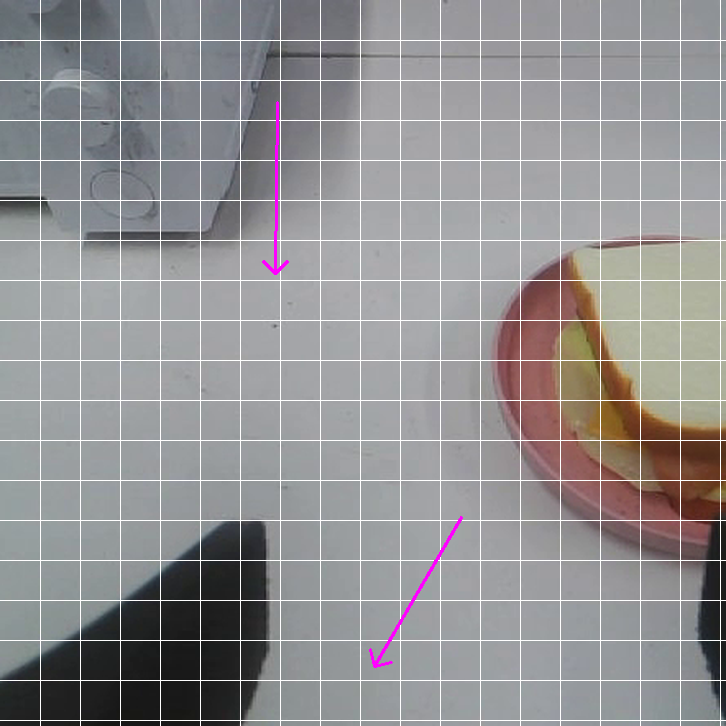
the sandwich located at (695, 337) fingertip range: 312 mm
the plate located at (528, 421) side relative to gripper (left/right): right
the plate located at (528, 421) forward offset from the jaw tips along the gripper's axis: 287 mm
